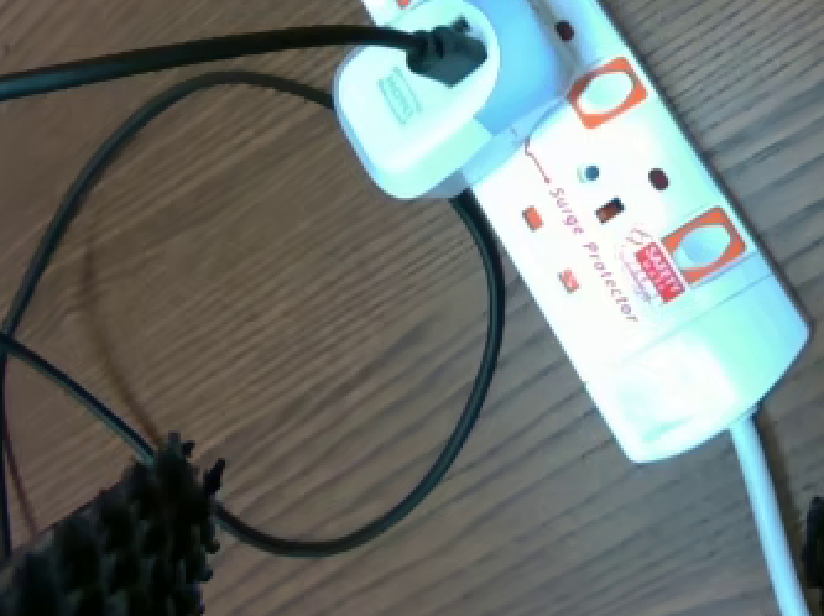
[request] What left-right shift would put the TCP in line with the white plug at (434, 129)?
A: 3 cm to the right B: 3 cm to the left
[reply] B
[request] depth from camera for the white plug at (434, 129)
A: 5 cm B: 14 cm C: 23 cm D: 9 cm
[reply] C
